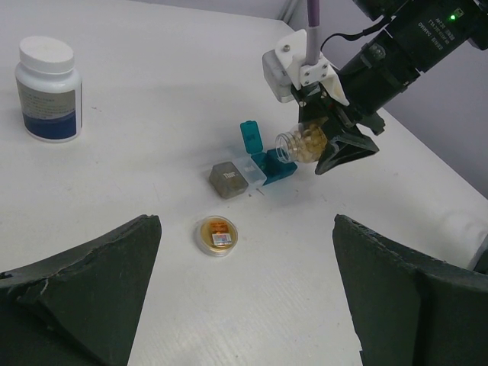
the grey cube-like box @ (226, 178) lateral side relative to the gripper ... Left.
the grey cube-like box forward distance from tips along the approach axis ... 131 millimeters.
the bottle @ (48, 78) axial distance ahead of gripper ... 146 millimeters.
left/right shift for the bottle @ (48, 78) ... 167 millimeters left.
